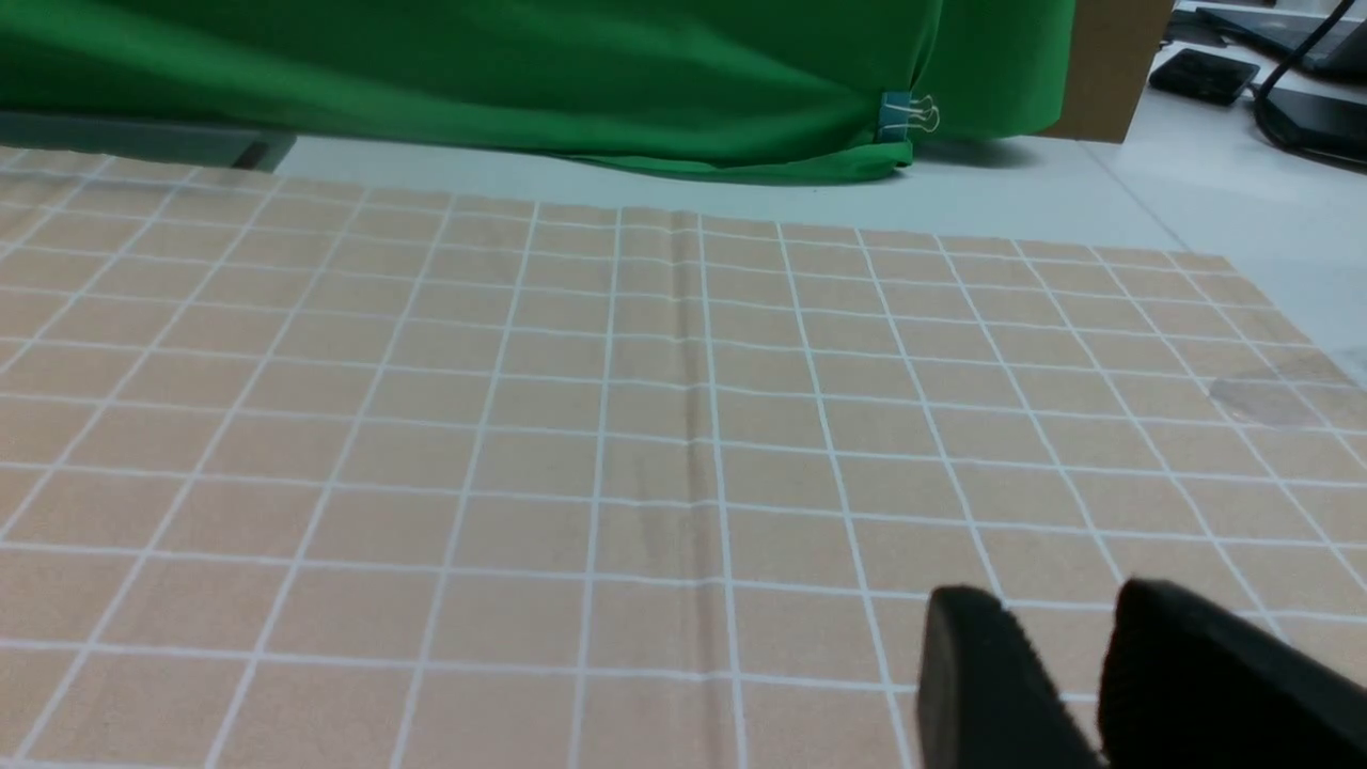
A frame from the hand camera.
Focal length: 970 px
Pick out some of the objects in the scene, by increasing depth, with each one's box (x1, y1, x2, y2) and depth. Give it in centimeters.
green cloth: [0, 0, 1073, 183], 58.1 cm
brown cardboard box: [1041, 0, 1173, 143], 65.0 cm
black plastic device: [1266, 89, 1367, 162], 71.2 cm
black plastic device: [1149, 49, 1259, 106], 78.8 cm

